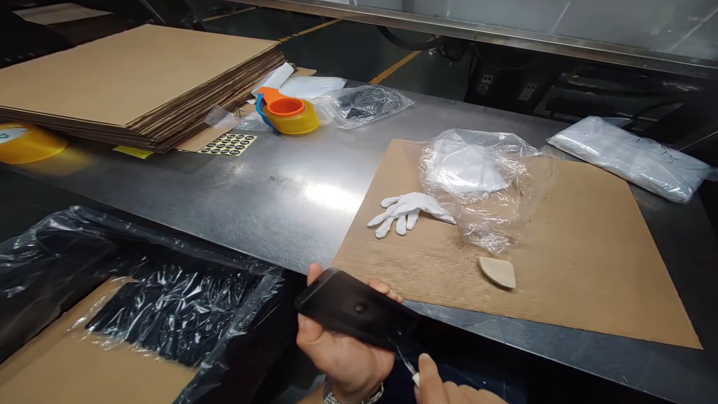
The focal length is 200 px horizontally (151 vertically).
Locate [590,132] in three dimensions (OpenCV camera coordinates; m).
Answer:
(0.532, -0.220, 0.375)

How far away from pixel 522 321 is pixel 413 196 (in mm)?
301

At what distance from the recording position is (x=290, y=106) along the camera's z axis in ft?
1.757

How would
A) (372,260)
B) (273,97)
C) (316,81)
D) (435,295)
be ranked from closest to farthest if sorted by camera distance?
1. (435,295)
2. (372,260)
3. (273,97)
4. (316,81)

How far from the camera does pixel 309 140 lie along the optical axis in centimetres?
55.1

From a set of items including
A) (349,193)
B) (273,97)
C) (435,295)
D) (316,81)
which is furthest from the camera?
(316,81)

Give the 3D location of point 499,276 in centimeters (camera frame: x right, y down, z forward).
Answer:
(20.7, 14.7, 25.7)

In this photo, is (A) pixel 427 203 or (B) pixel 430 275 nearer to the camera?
(B) pixel 430 275

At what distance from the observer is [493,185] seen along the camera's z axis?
0.363 meters

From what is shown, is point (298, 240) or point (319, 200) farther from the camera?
point (319, 200)

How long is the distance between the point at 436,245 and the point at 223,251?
0.386 meters

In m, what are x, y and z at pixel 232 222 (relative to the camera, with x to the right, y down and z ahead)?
(-0.215, 0.050, 0.426)

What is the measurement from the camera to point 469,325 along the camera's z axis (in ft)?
0.798

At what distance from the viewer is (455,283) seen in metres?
0.277

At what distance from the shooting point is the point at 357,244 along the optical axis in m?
0.348

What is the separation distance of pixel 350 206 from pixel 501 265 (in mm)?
293

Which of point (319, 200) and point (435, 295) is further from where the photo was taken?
point (319, 200)

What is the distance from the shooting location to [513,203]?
340 millimetres

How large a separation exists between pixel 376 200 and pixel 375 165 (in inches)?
4.85

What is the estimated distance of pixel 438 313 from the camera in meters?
0.261

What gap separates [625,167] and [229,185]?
32.58 inches

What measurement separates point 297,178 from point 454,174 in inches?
12.61

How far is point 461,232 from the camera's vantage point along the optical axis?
297 mm
